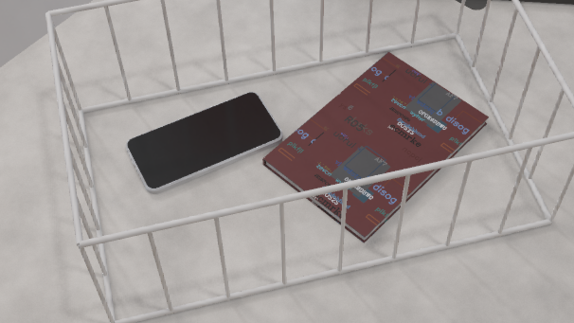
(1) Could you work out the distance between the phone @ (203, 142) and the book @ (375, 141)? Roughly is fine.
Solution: About 7 inches
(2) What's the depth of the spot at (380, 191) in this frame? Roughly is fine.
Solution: About 32 inches
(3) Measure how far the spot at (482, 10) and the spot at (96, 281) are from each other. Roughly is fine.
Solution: About 21 inches
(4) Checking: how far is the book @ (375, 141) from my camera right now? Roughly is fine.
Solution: About 33 inches
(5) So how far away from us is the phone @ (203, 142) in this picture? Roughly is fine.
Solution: About 34 inches
